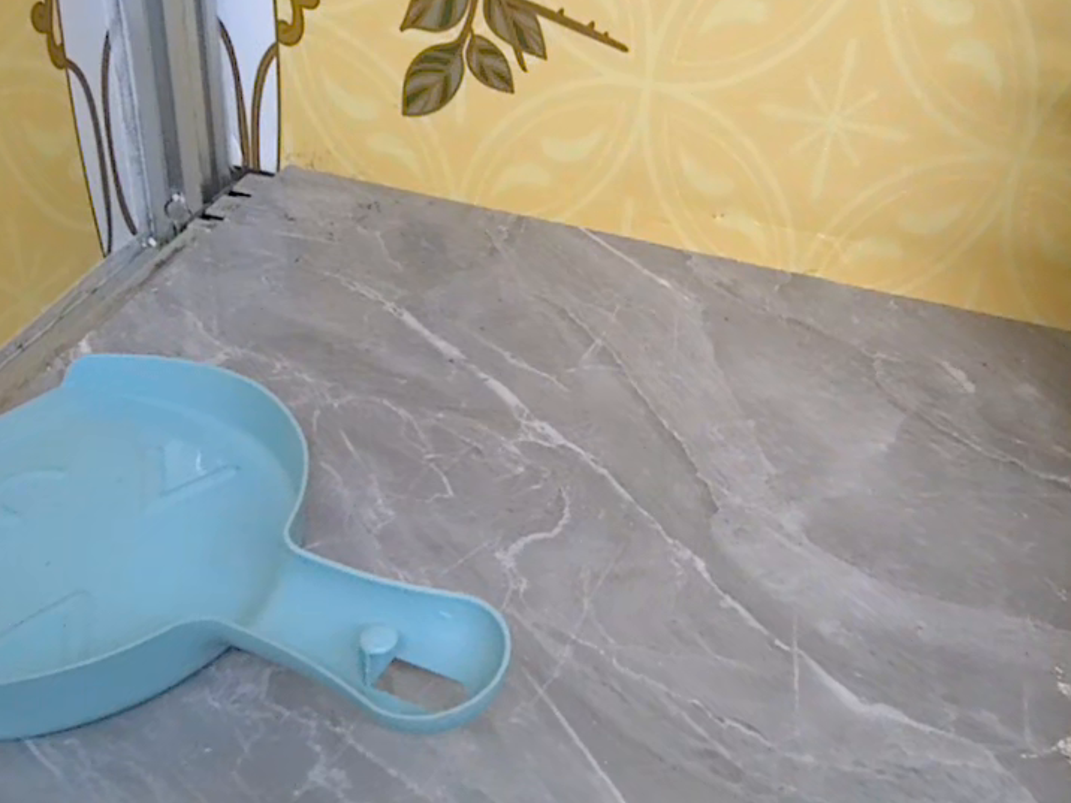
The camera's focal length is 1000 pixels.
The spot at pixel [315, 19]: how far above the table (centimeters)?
6.5 centimeters
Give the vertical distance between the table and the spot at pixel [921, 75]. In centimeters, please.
9.0 centimeters
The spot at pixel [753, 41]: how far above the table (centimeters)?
9.1 centimeters
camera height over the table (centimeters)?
20.7 centimeters
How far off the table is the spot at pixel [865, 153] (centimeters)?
5.2 centimeters
